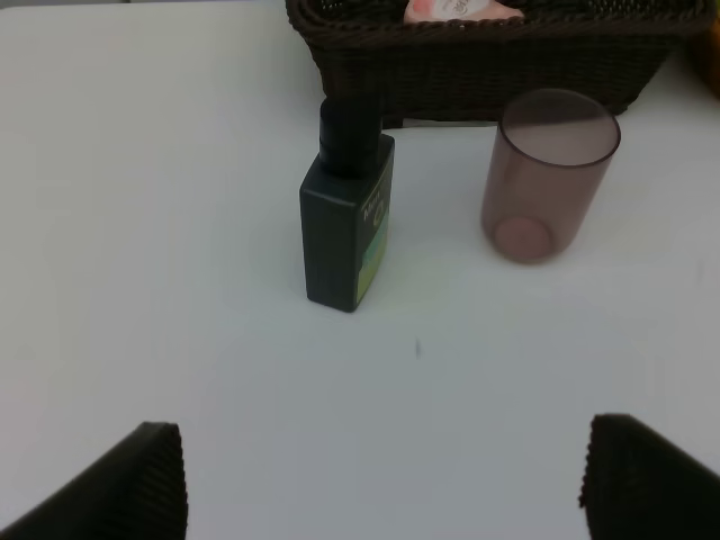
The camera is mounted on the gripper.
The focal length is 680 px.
To group a napkin with the mauve cup, which side of the photo, left or right, should it be placed on?
right
Dragging the mouse pointer from the bottle near column 349, row 180 to the mauve cup in this image, which way would it move, left or right?
right
